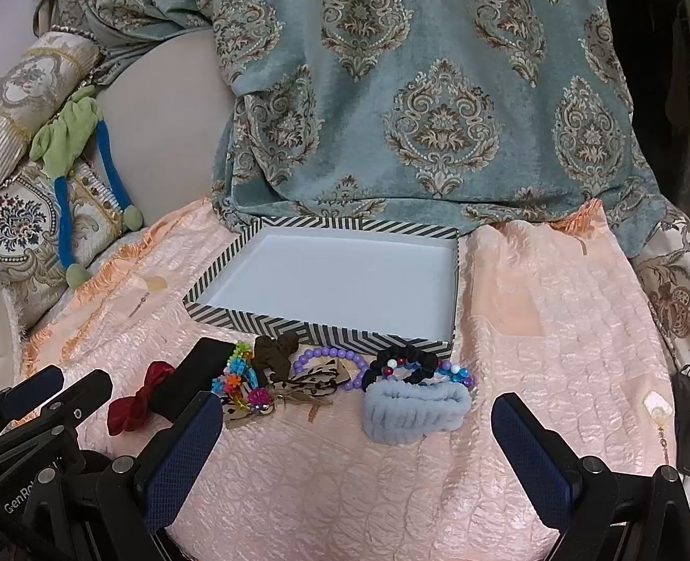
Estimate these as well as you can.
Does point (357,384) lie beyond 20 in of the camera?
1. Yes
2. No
2. No
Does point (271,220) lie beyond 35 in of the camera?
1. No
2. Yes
1. No
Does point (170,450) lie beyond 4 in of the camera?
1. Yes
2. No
2. No
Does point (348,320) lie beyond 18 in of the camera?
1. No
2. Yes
1. No
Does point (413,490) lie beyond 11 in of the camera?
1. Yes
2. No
2. No
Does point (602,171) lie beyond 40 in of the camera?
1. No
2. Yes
1. No
